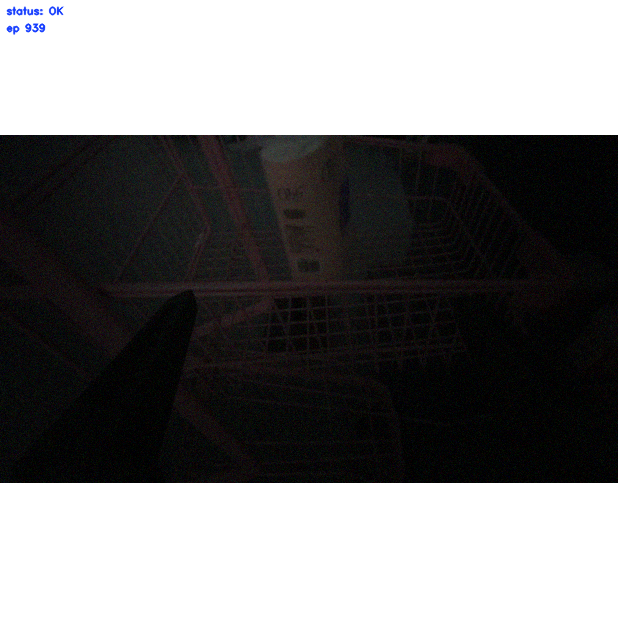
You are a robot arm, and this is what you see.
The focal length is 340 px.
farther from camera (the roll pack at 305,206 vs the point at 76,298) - the roll pack at 305,206
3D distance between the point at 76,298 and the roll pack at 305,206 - 9.3 inches
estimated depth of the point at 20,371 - 41.7 inches
